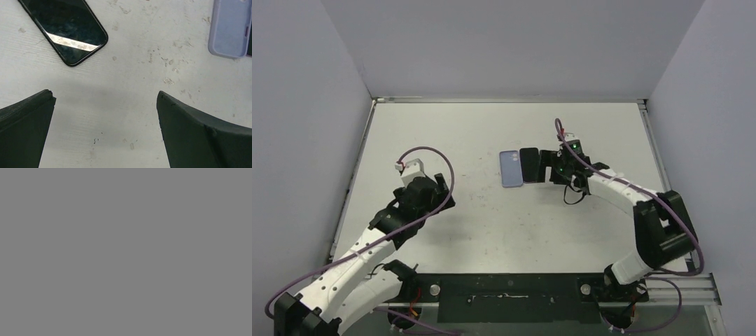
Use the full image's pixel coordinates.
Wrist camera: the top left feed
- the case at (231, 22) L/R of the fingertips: right
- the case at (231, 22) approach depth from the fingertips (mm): 197
